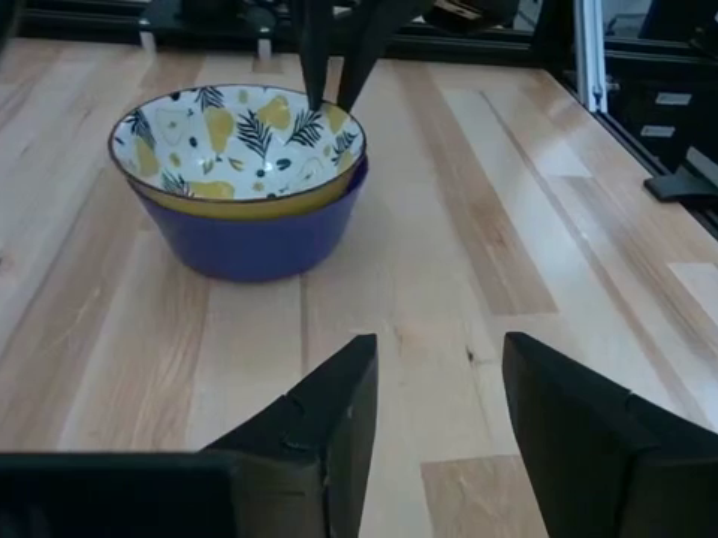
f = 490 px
Give the pixel coordinates of a blue bowl.
(250, 241)

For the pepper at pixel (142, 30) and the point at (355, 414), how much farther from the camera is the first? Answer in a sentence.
I can't see the pepper here.

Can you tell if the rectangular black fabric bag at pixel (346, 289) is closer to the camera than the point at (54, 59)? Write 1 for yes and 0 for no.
I don't see the rectangular black fabric bag anywhere in the frame.

Looking at this photo, what's the depth of the point at (672, 56)? Tell me briefly.
About 540 mm from the camera.

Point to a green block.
The camera can't see the green block from here.

